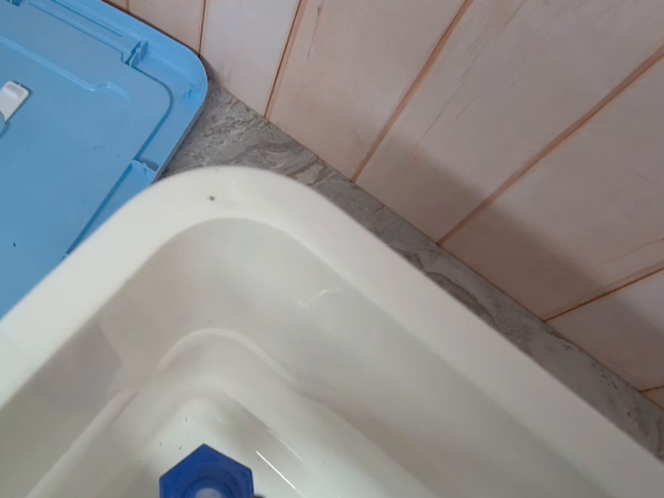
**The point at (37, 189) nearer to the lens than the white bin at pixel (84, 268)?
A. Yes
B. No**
B

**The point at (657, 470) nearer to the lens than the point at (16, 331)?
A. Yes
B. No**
B

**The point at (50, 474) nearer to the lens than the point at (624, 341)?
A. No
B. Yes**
B

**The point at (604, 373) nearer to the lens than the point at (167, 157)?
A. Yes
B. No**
B

